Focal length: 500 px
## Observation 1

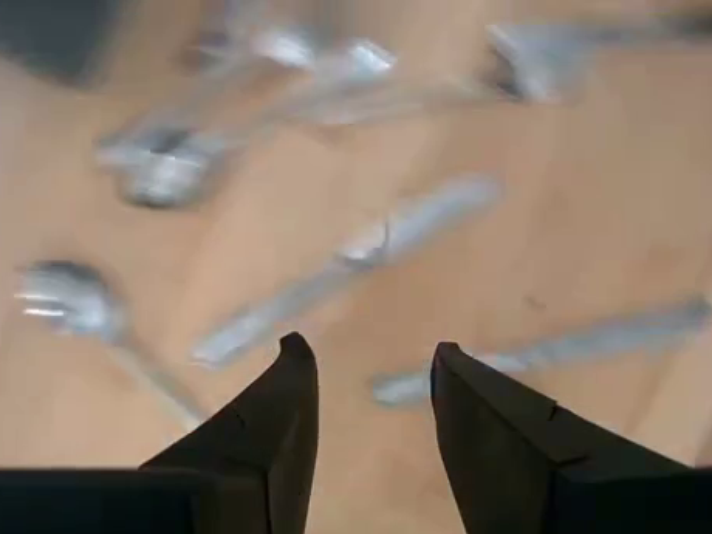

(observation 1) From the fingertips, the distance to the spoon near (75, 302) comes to 0.26 metres.
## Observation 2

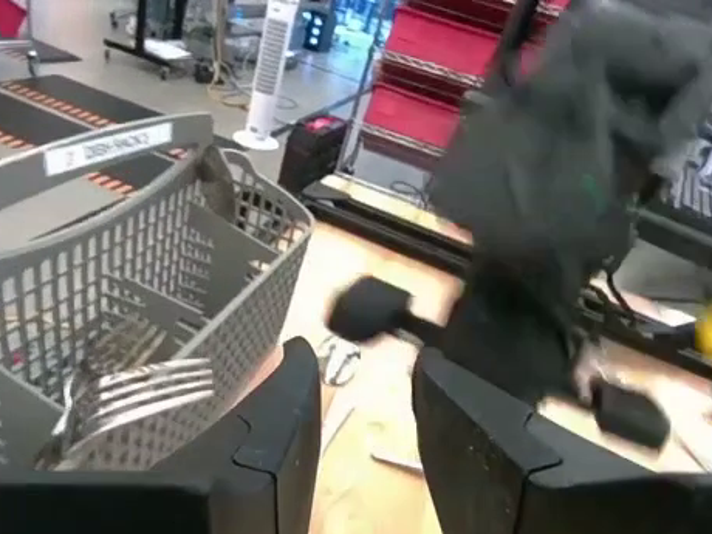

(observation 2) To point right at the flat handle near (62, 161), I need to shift 0.14 metres to the left and 0.03 metres up.
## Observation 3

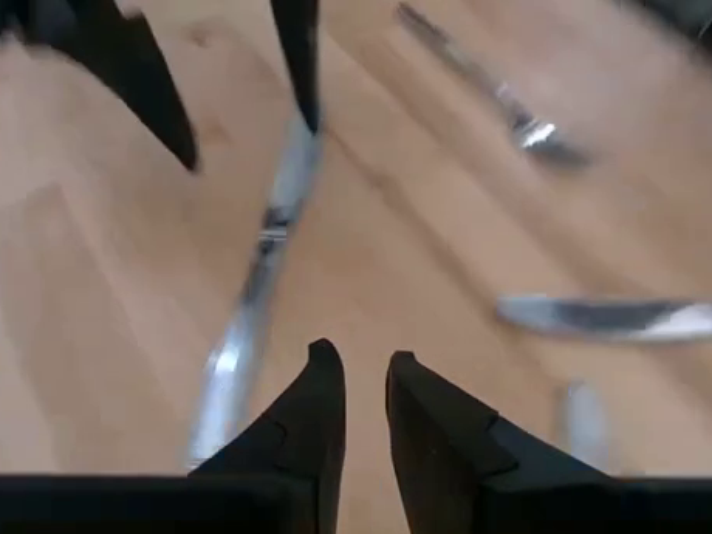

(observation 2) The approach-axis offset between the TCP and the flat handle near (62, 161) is 0.15 metres.
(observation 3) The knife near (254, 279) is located 0.14 metres from the end effector's fingertips.
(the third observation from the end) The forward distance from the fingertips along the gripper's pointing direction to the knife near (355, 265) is 0.20 metres.
